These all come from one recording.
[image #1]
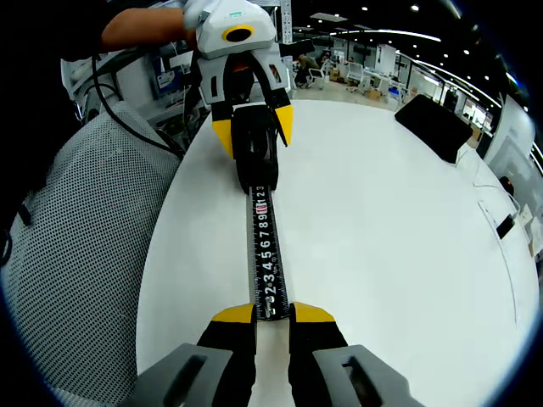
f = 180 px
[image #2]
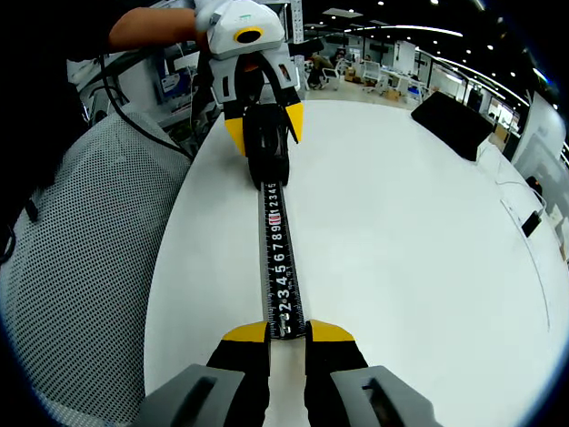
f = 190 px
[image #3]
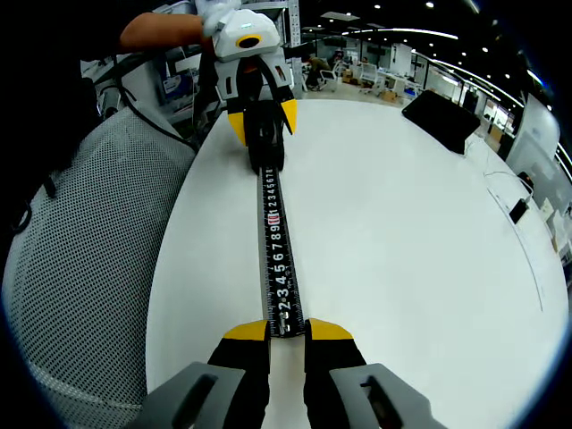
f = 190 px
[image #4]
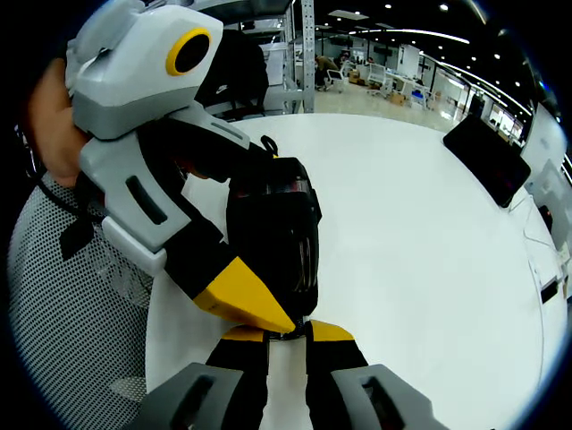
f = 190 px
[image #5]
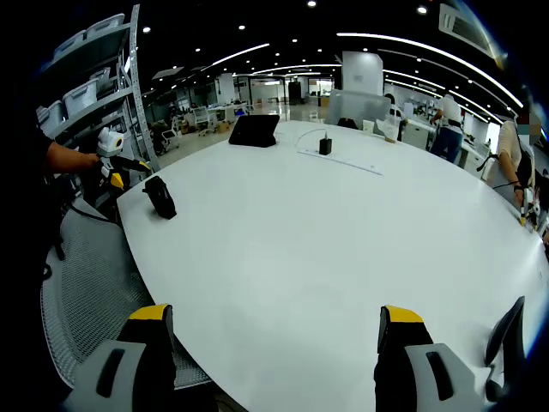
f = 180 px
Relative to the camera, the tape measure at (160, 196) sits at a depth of 35 centimetres.
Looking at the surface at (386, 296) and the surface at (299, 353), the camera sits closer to the surface at (299, 353).
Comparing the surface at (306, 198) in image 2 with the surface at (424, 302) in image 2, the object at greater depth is the surface at (306, 198) in image 2.
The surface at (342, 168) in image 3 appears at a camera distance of 24 centimetres.
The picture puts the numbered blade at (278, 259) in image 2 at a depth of 15 centimetres.
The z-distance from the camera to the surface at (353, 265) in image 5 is 25 centimetres.
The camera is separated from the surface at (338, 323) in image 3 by 13 centimetres.
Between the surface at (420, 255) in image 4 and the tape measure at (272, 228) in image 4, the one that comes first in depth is the tape measure at (272, 228) in image 4.
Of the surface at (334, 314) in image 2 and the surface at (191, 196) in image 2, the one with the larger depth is the surface at (191, 196) in image 2.
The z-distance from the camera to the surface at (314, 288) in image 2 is 14 centimetres.
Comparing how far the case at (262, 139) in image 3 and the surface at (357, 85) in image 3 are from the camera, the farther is the surface at (357, 85) in image 3.
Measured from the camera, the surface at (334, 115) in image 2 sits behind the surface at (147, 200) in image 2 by 17 centimetres.
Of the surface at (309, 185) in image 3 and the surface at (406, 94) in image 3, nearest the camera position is the surface at (309, 185) in image 3.
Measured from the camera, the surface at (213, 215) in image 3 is 20 centimetres away.
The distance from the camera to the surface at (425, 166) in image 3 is 25 centimetres.
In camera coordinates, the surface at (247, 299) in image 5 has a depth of 22 centimetres.
